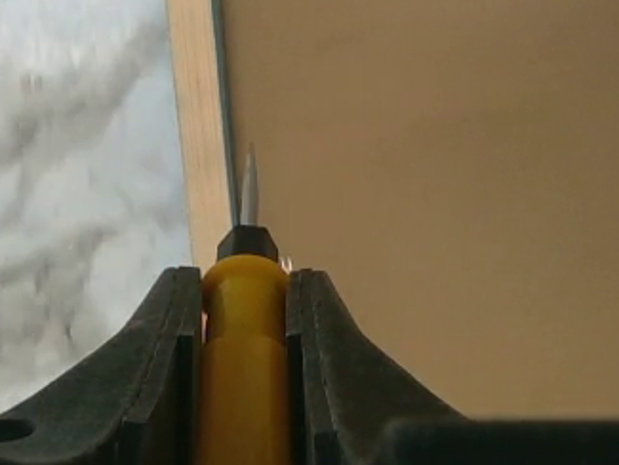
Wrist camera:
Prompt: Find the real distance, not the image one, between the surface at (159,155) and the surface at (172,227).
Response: 0.027m

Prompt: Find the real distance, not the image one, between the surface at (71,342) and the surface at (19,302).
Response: 0.024m

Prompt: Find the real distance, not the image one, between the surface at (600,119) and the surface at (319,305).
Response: 0.169m

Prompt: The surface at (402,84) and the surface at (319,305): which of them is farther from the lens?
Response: the surface at (402,84)

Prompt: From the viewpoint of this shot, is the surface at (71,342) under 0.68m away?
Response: yes

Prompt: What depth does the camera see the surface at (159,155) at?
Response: 0.261m

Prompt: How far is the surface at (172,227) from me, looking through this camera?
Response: 0.269m

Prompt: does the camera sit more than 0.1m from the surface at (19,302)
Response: yes

